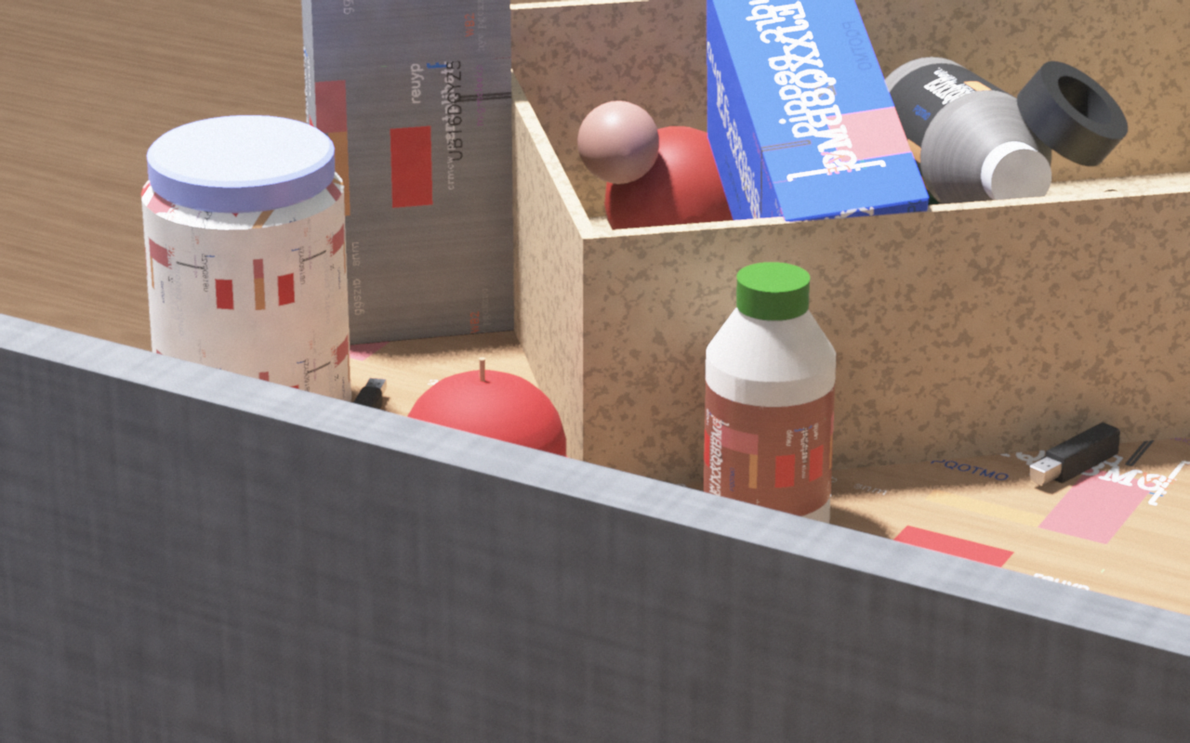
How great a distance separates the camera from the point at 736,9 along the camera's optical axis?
1.37 metres

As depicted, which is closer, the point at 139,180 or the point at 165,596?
the point at 165,596

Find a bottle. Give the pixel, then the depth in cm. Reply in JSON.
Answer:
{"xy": [771, 397], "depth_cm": 124.1}

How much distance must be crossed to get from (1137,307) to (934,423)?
0.10 metres

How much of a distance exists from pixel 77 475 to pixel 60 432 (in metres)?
0.01

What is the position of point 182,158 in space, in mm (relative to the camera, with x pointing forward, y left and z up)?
(1319, 179, 92)

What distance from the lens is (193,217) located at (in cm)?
130.4

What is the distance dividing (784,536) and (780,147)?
1.594 ft

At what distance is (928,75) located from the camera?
1.50m

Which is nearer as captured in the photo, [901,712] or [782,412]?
[901,712]

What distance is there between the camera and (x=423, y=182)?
1.42 metres

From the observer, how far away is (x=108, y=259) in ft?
11.44

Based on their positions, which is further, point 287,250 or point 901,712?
point 287,250

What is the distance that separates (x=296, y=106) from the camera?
3.93m

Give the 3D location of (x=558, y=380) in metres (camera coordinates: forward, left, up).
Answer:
(1.356, 0.016, -0.004)

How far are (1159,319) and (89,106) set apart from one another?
276.2 cm

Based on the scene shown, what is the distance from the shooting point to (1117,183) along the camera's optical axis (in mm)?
1631

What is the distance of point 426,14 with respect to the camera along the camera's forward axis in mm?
1389

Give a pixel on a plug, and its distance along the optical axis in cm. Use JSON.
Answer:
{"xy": [1077, 454], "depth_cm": 132.6}
